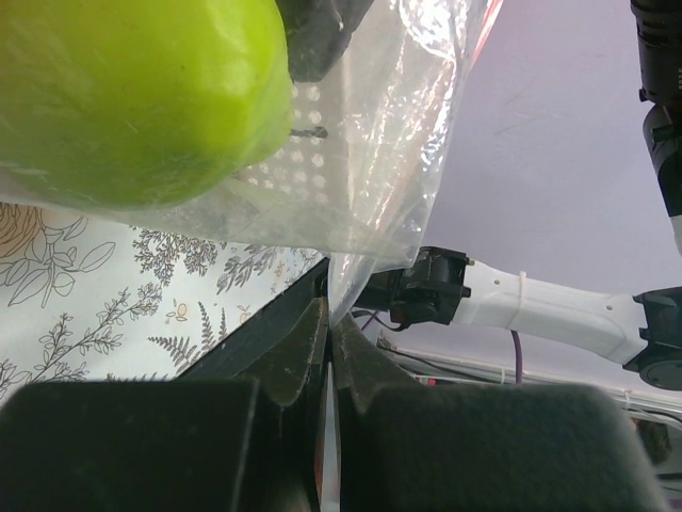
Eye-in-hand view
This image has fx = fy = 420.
estimated 3D distance, the spot at column 301, row 280 to the spot at column 112, row 236	238 millimeters
true distance the spot at column 452, row 356 to the spot at column 428, row 492	841 millimeters
farther of the spot at column 428, row 492 and the spot at column 482, row 340	The spot at column 482, row 340
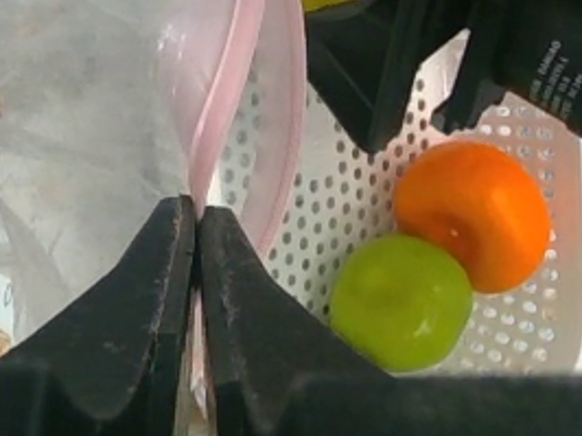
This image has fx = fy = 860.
estimated 3D distance, the spot at column 456, row 305 to the spot at column 38, row 123	250 millimeters
true distance the spot at column 508, row 215 to the spot at column 38, row 29	263 millimeters
farther of the spot at column 508, row 215 and the spot at column 38, row 29	The spot at column 508, row 215
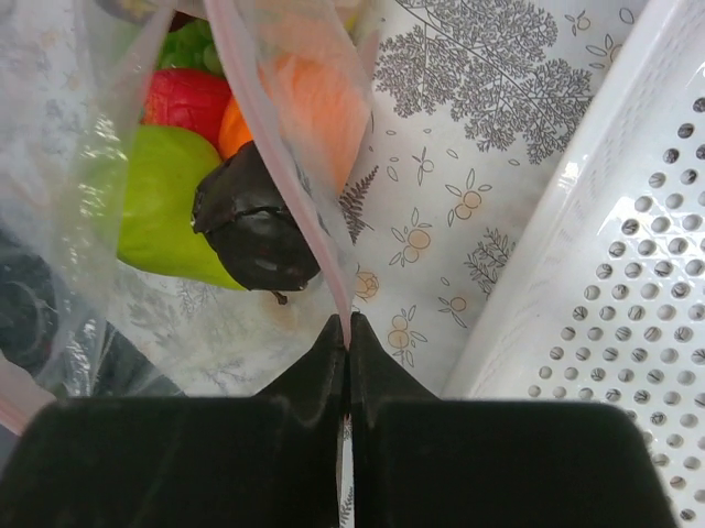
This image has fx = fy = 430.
estimated 3D distance, the spot at column 156, row 304 to the spot at column 213, row 105	169 millimeters
true distance the spot at column 678, row 31 to the spot at column 198, row 323	307 millimeters
farther of the spot at column 213, row 105 and the spot at column 248, row 254	The spot at column 213, row 105
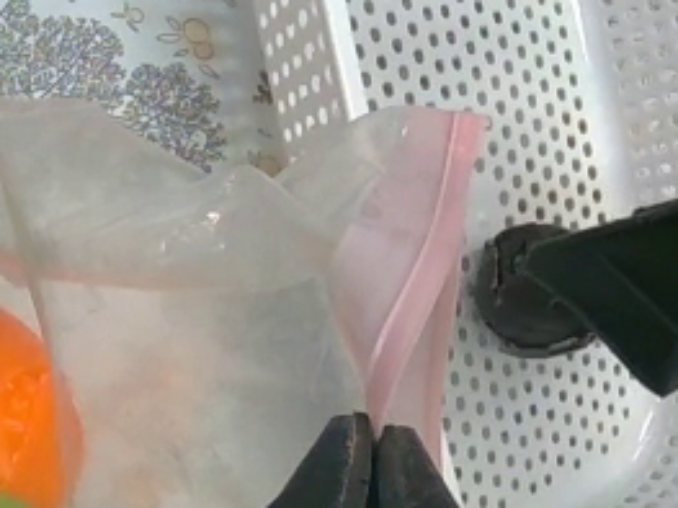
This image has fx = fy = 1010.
estimated 3D distance, the spot at column 114, row 58 to the spot at column 140, row 416	134 millimeters
true distance the spot at column 614, row 426 to the spot at column 614, row 310	180 millimeters
farther of the spot at column 94, row 367 and the spot at column 614, row 426	The spot at column 614, row 426
